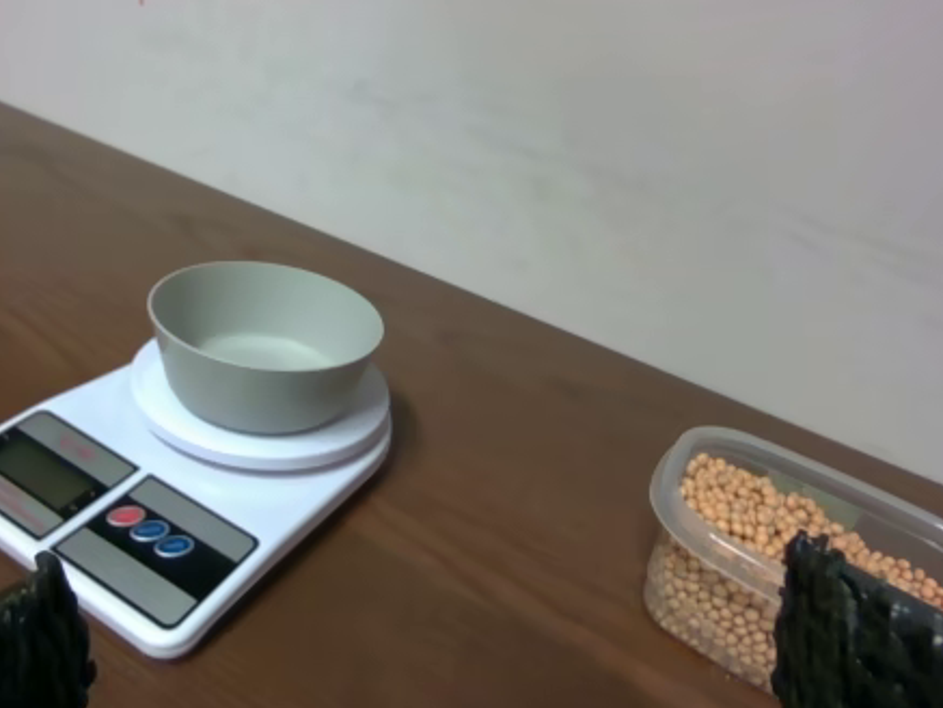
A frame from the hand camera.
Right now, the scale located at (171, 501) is 25.3 cm from the gripper tips.
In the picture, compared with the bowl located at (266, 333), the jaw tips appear lower.
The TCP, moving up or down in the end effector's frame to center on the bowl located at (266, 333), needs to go 7.8 cm down.
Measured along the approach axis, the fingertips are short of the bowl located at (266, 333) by 31.6 cm.
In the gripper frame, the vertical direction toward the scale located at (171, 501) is down.
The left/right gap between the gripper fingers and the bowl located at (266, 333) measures 9.1 cm left.
